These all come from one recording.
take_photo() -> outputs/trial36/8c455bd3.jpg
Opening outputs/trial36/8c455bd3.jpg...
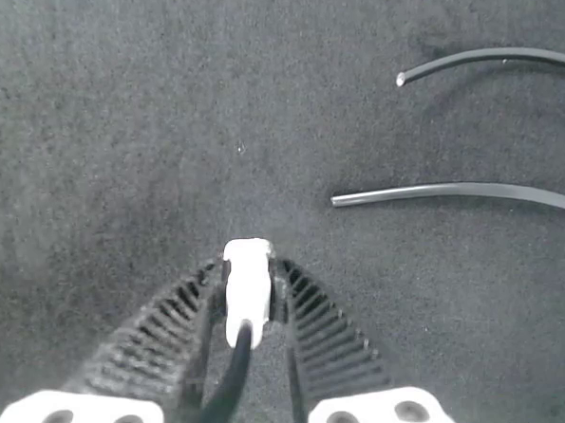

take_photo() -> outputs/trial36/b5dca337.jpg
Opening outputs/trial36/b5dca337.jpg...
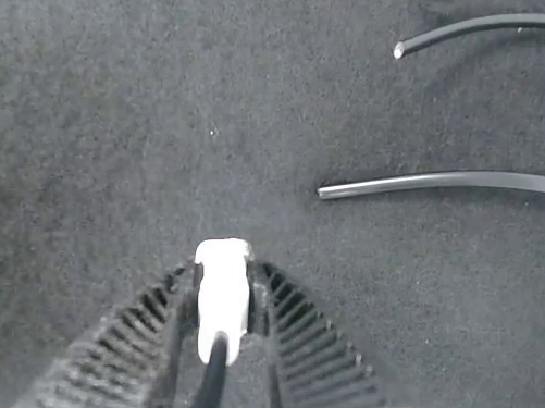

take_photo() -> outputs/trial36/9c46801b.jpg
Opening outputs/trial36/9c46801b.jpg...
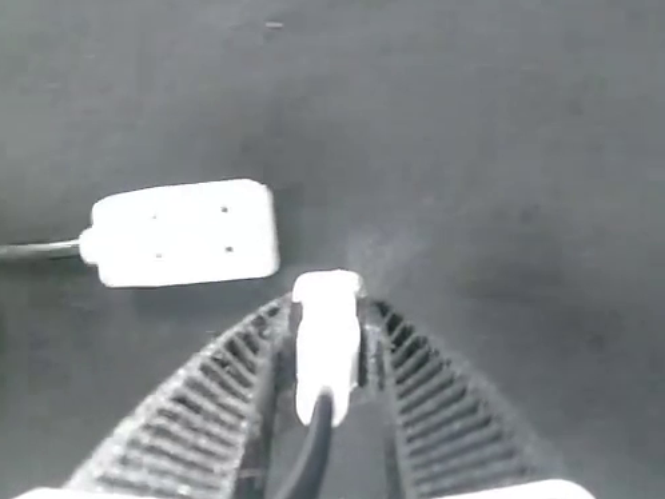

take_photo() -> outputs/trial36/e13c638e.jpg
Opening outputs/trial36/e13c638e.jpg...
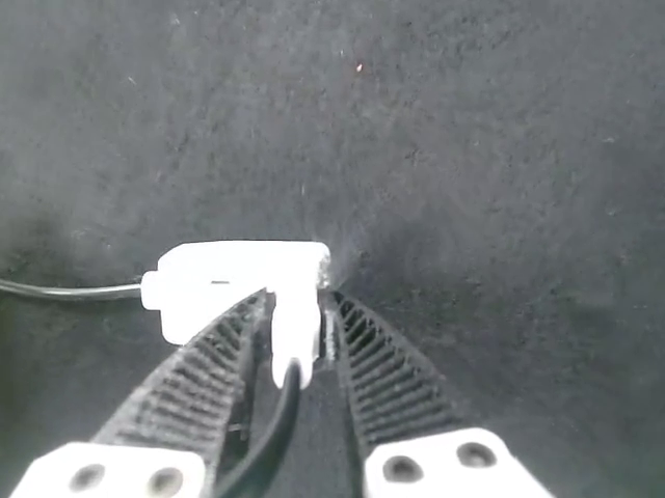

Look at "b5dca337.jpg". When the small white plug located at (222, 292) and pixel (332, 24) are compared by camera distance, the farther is pixel (332, 24).
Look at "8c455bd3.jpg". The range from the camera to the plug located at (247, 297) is 115 mm.
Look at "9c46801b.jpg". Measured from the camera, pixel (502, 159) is 193 mm away.
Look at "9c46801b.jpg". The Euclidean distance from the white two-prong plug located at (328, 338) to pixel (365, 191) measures 89 mm.
